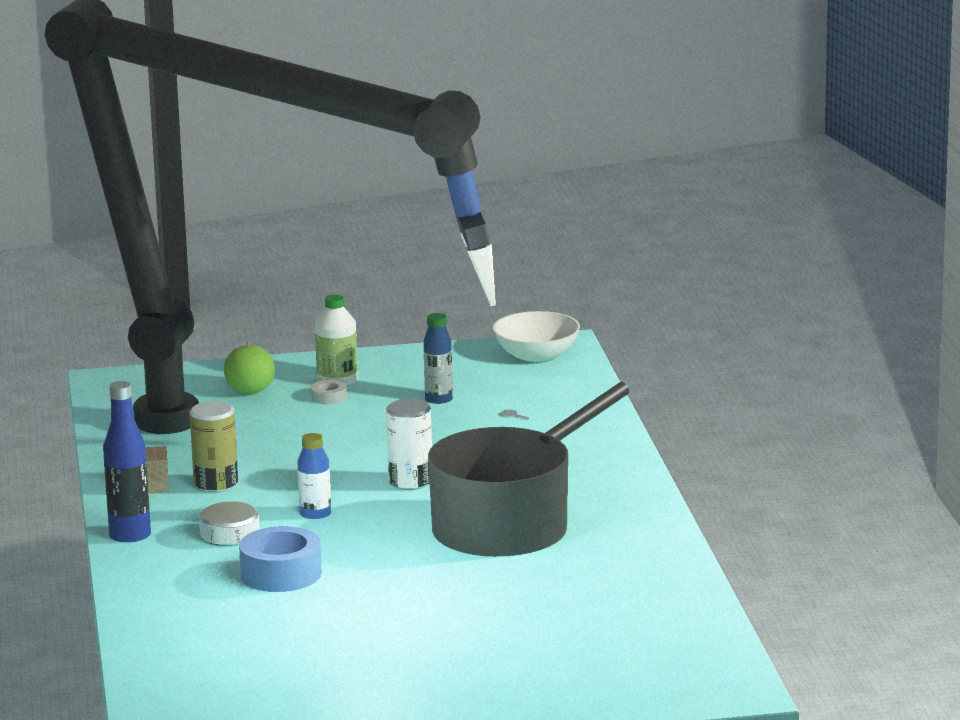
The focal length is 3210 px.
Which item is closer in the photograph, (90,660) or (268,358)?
(268,358)

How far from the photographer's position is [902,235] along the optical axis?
773.8 centimetres

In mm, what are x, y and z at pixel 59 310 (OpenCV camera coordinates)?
(-968, -114, 7383)

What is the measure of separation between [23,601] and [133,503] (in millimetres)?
1477

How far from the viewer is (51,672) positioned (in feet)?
18.699

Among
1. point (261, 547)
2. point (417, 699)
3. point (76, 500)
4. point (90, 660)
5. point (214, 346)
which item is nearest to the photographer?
point (417, 699)

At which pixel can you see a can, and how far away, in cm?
(213, 446), 470.1 cm

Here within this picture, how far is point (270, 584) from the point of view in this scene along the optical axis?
4.413 metres

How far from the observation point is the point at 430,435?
4715 mm

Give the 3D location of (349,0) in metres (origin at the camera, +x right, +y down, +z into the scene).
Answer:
(-0.320, -0.883, 7.874)

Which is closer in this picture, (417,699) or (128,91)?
(417,699)

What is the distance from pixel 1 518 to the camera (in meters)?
6.317

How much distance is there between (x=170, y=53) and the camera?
4715 millimetres

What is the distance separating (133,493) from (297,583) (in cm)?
29.9

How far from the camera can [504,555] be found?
4507 mm

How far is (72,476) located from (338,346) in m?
1.563

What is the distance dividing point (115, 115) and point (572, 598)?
105.2 centimetres

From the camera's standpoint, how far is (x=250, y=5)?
778.6cm
